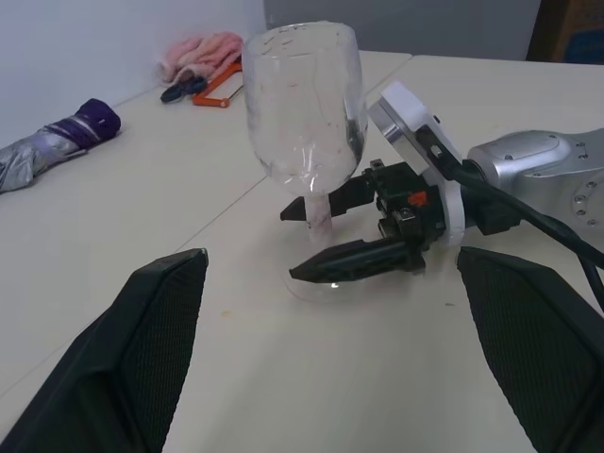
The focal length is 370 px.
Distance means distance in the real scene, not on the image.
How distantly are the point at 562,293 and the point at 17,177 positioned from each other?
0.553 metres

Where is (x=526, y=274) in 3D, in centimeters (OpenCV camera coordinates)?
(4.6, 1.0, 7.6)

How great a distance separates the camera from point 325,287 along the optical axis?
0.286 m

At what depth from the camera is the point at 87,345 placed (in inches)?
2.39

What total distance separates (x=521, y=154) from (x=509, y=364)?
197mm

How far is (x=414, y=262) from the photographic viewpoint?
24.9 centimetres

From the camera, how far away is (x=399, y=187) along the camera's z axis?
25.4 centimetres

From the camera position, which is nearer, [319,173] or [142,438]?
[142,438]

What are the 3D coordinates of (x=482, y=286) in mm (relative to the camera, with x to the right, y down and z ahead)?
(44, 15, 93)

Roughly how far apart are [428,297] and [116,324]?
9.36 inches

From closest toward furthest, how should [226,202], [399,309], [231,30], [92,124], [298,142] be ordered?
[298,142]
[399,309]
[226,202]
[92,124]
[231,30]

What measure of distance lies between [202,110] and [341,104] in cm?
45.1

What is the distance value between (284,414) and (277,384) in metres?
0.019

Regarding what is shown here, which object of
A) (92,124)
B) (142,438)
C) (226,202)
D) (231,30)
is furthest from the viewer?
(231,30)

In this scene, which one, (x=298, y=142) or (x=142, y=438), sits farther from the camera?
(x=298, y=142)

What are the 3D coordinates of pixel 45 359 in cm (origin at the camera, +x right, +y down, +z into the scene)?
(-18.6, 9.5, 26.6)

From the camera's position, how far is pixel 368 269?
24.3 centimetres

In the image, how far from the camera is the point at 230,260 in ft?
1.055

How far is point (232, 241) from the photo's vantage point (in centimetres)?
34.1

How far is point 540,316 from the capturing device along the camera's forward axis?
0.070 metres

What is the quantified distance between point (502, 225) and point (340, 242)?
0.414ft

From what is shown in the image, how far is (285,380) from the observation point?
0.768 feet

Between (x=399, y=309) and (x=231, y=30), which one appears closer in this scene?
(x=399, y=309)
